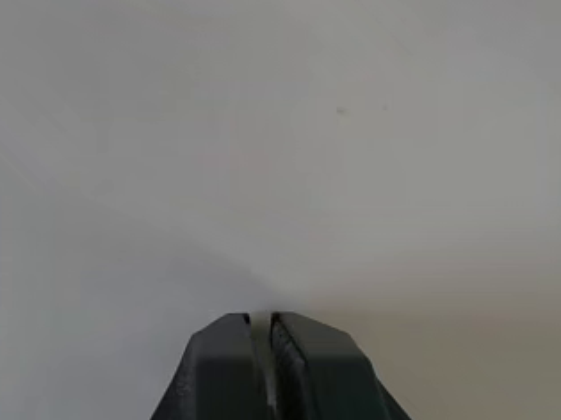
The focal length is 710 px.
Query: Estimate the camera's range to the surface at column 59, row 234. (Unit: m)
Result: 0.104 m
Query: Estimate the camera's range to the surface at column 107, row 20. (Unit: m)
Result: 0.118 m
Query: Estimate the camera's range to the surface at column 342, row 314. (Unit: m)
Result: 0.103 m
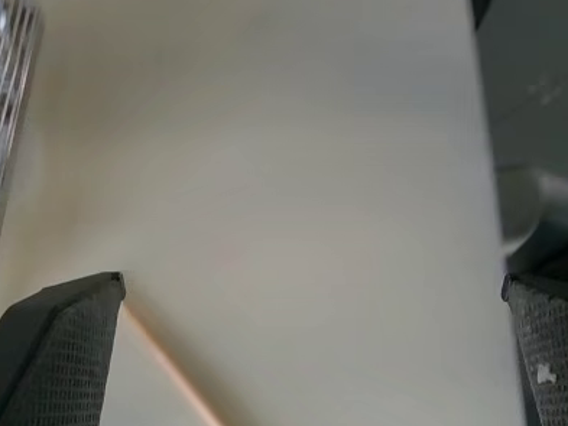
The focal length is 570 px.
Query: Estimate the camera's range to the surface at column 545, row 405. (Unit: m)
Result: 0.093 m
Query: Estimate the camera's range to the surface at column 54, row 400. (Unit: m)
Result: 0.070 m
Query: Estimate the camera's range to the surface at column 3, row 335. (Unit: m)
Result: 0.070 m
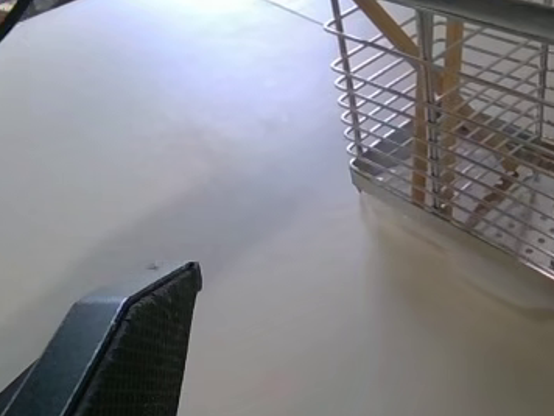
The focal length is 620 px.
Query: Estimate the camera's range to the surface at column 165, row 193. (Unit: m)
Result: 0.407 m
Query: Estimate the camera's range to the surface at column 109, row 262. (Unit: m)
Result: 0.364 m
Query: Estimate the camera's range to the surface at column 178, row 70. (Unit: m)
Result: 0.544 m
